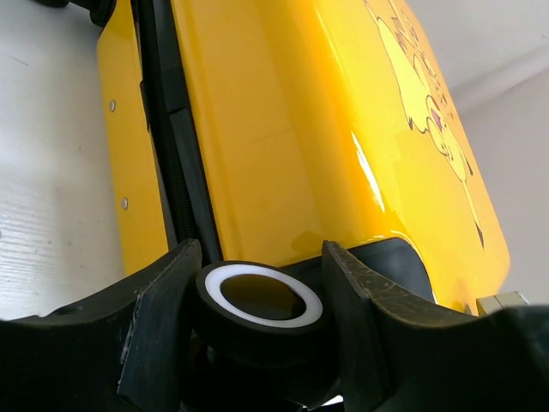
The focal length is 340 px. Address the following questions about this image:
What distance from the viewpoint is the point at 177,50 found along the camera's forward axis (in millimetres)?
238

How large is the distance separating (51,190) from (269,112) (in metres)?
0.184

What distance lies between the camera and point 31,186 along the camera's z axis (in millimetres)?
245

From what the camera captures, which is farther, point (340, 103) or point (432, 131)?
point (432, 131)

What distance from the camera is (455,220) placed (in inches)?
9.96

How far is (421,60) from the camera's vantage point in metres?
0.342

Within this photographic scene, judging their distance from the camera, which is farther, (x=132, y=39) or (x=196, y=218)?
(x=132, y=39)

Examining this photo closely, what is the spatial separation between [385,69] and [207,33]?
12.7 centimetres

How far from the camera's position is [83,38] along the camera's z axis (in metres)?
0.317

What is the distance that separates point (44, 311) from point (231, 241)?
14.6cm

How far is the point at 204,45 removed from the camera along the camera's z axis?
0.222 meters

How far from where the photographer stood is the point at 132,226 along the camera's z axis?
25.7 centimetres

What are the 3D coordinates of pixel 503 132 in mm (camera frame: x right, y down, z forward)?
(508, -176, 746)

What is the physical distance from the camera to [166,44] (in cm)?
24.1

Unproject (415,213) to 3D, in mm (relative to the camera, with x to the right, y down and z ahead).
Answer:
(81, 1, 195)

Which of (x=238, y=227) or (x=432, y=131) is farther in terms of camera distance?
(x=432, y=131)

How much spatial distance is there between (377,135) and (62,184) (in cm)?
23.8

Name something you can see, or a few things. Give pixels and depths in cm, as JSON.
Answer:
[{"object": "luggage", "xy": [282, 129], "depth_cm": 18.5}, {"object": "black-and-white caster wheel", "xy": [262, 296], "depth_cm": 13.4}]
